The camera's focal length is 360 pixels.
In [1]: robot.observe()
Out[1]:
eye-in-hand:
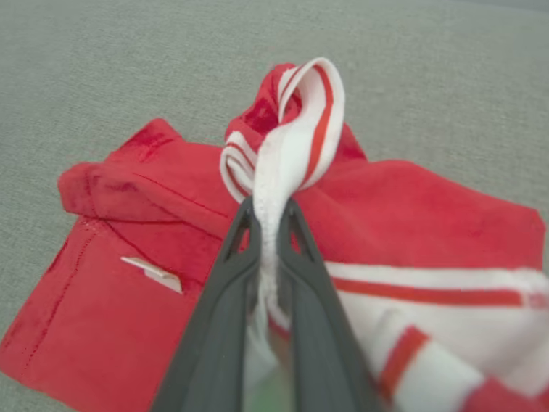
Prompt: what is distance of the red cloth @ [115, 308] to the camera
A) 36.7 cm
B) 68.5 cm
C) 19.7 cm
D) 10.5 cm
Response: C) 19.7 cm

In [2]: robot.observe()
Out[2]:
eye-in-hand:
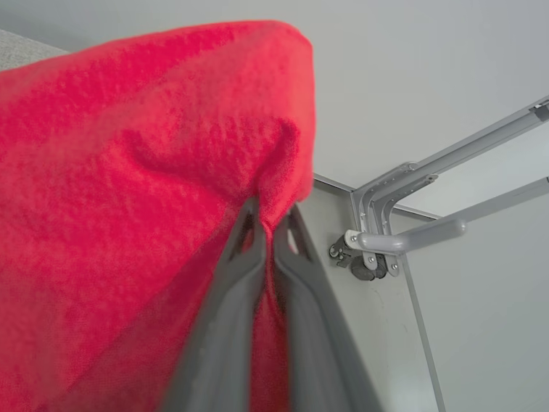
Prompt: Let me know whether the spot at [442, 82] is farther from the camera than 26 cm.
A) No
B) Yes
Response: B) Yes

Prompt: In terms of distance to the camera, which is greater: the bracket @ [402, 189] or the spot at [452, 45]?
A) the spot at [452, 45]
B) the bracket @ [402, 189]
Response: B) the bracket @ [402, 189]

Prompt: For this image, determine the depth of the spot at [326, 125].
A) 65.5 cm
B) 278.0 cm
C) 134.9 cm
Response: A) 65.5 cm

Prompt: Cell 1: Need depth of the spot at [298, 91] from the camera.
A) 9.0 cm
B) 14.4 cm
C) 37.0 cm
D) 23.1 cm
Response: B) 14.4 cm

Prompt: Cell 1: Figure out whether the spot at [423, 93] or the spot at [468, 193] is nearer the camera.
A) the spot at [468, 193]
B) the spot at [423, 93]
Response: A) the spot at [468, 193]

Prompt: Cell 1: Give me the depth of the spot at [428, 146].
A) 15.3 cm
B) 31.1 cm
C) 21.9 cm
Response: C) 21.9 cm

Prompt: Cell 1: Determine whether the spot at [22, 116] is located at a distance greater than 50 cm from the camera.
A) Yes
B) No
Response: B) No

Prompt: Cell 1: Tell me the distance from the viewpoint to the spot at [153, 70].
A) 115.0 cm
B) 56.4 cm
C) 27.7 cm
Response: C) 27.7 cm

